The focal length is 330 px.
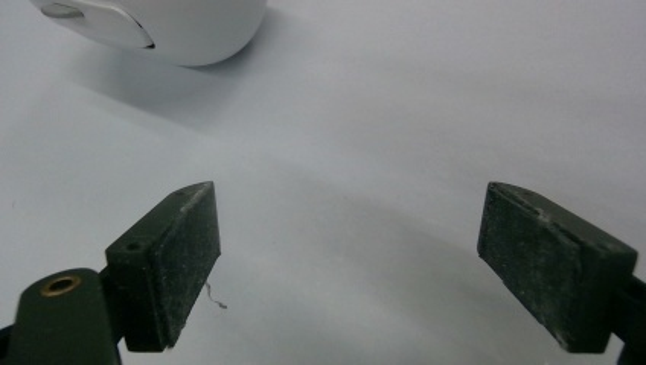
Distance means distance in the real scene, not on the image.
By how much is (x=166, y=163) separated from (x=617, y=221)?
194 millimetres

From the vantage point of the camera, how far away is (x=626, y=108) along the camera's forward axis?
131mm

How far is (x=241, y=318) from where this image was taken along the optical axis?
129 mm

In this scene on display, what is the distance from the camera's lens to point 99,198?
170mm

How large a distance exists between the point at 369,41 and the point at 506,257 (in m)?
0.134

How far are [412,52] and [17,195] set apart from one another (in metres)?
0.229

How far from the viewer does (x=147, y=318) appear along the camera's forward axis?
64mm

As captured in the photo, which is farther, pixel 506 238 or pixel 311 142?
pixel 311 142

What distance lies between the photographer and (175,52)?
15.9cm

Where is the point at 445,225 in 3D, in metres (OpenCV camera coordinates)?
(0.048, 0.017, 0.128)

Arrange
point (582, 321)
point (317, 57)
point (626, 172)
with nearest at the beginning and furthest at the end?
point (582, 321)
point (626, 172)
point (317, 57)

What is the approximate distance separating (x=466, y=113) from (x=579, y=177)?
0.049m

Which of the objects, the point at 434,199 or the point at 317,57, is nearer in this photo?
the point at 434,199

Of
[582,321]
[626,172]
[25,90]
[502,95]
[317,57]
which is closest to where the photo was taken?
[582,321]

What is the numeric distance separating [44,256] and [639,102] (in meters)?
0.274

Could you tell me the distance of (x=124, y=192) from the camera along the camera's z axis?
169 millimetres

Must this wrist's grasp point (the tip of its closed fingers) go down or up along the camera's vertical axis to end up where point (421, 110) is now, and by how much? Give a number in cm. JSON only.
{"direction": "up", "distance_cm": 3.9}

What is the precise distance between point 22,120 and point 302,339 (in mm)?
229

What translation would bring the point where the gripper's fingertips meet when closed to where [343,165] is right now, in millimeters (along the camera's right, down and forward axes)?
(1, -14, 35)

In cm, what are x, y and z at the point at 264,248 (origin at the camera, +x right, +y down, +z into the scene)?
(-2.4, 2.8, 13.9)

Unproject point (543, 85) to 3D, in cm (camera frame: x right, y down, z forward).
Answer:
(9.6, -4.2, 14.3)

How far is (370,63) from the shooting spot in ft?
0.555

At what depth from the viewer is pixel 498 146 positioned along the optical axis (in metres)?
0.136

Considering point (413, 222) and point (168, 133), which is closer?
point (413, 222)

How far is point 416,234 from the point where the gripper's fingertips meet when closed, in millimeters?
35

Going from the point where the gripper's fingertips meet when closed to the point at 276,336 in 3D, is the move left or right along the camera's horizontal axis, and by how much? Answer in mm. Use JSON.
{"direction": "left", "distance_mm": 26}

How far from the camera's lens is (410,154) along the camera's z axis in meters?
0.143
